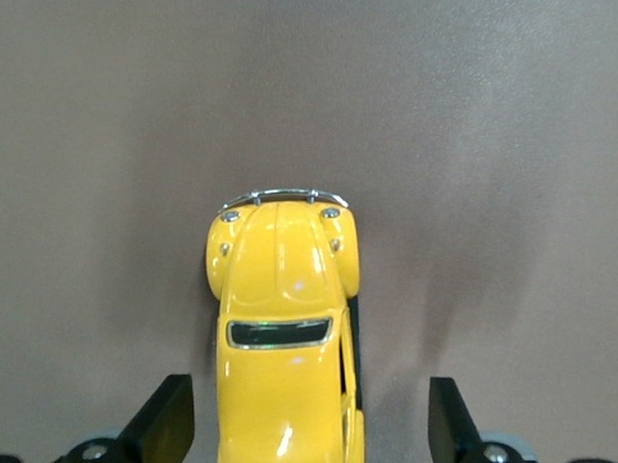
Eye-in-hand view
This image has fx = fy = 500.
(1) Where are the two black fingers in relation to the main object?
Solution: One on either side of it
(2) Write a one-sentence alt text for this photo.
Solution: A shiny yellow toy car sits on a plain grey surface, with black gripper fingers at the bottom of the view.
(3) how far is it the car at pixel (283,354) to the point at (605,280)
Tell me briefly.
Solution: Looks like 11.4 centimeters.
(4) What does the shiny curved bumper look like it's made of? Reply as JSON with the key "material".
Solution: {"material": "chrome-like metal or plastic"}
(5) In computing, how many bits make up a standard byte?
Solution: Eight bits
